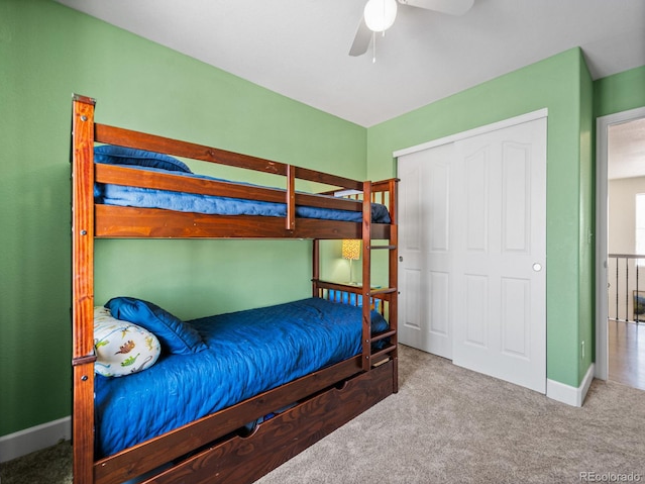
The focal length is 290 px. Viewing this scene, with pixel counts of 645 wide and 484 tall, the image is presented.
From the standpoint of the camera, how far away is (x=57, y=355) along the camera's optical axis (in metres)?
1.73

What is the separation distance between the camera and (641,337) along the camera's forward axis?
350 cm

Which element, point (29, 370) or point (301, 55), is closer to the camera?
point (29, 370)

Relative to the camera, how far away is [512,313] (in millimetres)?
2465

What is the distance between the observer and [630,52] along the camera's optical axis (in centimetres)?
213

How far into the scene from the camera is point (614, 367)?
274cm

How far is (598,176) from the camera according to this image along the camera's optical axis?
99.3 inches

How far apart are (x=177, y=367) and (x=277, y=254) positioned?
1.53m

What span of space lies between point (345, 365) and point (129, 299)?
51.9 inches

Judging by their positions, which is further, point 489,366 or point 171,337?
point 489,366

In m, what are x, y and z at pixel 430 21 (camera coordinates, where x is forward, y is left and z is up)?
(1.85, -0.68, 1.39)

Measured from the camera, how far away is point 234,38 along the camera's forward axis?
2.02 meters

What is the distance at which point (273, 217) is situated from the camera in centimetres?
153

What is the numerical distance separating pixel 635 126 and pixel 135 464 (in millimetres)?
5047

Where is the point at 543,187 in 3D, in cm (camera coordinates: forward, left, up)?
(230, -173, 43)

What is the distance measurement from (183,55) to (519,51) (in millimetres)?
2501

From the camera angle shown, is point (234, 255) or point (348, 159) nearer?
point (234, 255)

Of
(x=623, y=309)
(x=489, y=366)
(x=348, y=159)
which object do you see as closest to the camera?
(x=489, y=366)

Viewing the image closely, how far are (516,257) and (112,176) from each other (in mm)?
2772

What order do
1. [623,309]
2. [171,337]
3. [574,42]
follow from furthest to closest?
[623,309]
[574,42]
[171,337]

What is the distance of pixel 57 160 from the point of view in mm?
1724

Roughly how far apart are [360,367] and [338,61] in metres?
2.29

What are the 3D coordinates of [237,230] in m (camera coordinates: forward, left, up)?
(1.40, 0.41, 0.05)
